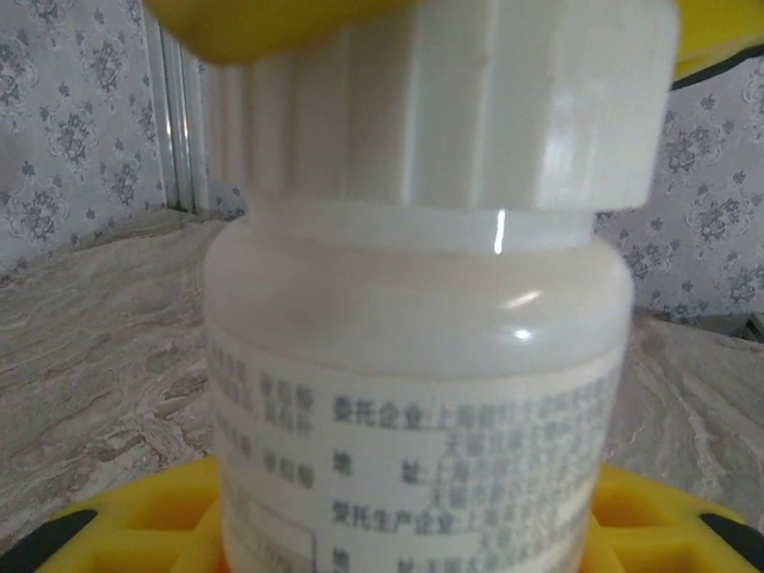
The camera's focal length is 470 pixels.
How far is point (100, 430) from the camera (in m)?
0.29
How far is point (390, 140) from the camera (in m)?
0.04
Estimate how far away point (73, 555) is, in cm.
5.4
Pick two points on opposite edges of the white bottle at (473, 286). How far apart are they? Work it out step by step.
True size ≈ 5.0 cm
Edge pixels: (204, 286), (633, 286)
Size in pixels = 633 - 204 = 429 px
